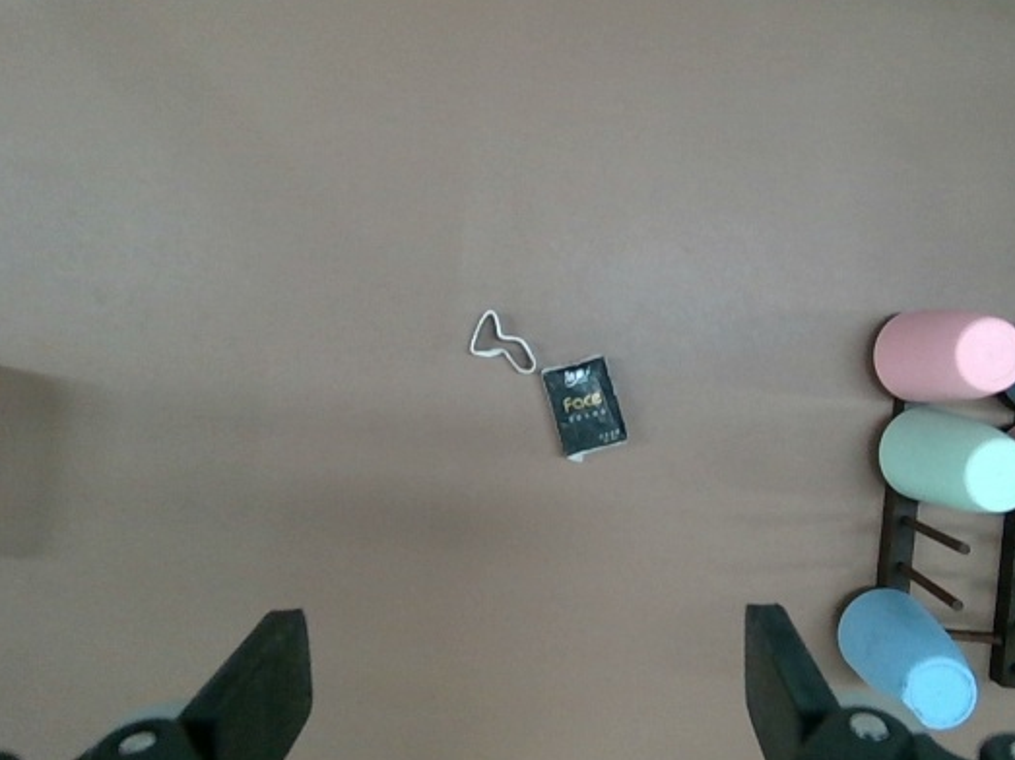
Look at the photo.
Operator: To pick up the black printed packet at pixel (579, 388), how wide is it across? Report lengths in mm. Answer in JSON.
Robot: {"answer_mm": 52}
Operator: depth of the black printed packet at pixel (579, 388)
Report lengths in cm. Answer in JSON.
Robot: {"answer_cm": 61.3}
